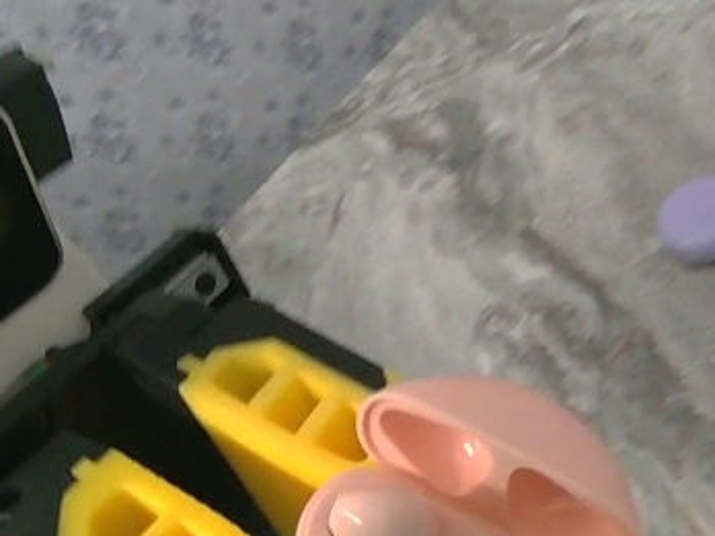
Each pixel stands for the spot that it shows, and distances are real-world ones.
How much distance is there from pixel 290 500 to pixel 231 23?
24.44 inches

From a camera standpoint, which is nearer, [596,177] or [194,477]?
[194,477]

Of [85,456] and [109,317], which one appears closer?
[85,456]

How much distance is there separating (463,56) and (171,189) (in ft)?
0.955

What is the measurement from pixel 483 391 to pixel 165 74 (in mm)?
638

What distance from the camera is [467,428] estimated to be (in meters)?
0.117

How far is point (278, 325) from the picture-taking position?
16.5 centimetres

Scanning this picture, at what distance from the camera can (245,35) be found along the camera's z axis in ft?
2.372

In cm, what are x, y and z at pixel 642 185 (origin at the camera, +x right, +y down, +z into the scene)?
(16.6, -4.8, 45.4)

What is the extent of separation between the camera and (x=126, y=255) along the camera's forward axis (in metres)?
0.759

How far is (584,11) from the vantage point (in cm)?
57.8

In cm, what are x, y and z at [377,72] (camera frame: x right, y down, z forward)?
(1.9, -16.9, 70.5)

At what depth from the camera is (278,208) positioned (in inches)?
26.69

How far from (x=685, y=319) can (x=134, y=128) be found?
1.640 ft

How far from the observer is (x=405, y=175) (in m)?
0.596

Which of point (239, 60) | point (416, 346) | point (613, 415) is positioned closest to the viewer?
point (613, 415)

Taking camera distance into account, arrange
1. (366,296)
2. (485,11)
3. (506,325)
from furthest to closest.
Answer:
(485,11) > (366,296) > (506,325)

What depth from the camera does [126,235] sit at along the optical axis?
0.751 meters

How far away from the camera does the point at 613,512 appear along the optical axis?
11.1 centimetres

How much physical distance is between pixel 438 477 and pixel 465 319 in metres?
0.362

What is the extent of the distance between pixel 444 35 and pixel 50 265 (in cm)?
56.9

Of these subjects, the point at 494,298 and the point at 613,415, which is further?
the point at 494,298

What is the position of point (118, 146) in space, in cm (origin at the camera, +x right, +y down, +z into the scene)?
(-20.0, -10.2, 71.4)
